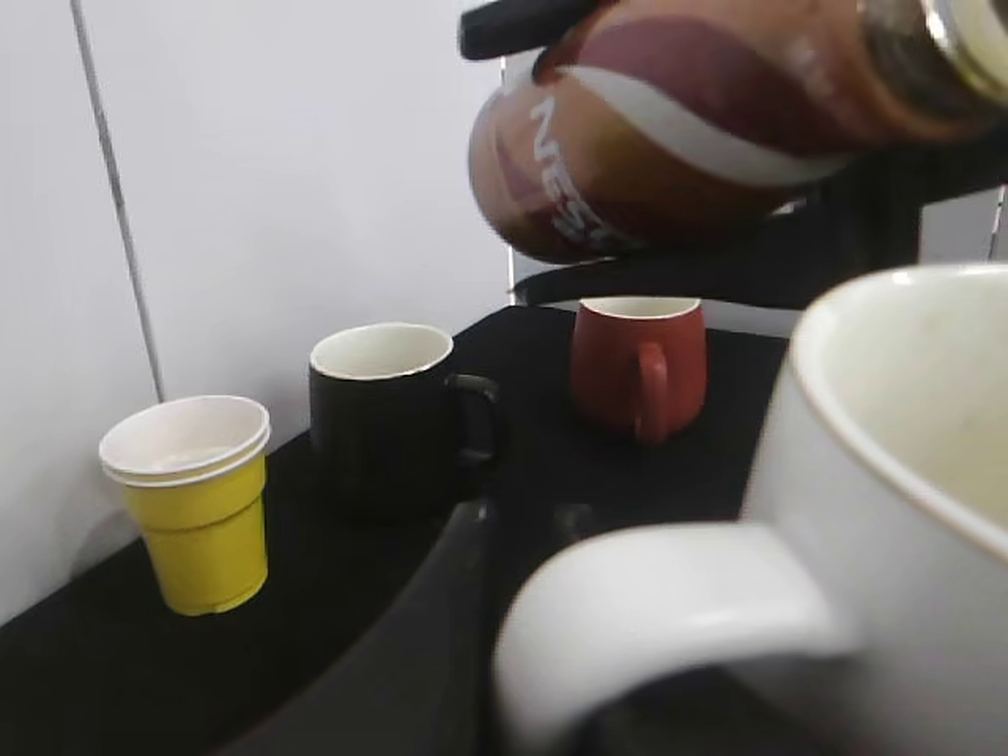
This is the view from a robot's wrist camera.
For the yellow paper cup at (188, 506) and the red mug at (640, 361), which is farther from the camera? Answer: Looks like the red mug.
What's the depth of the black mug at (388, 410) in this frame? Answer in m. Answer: Close to 0.413 metres.
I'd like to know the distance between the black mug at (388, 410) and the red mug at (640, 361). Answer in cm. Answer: I'd say 16.4 centimetres.
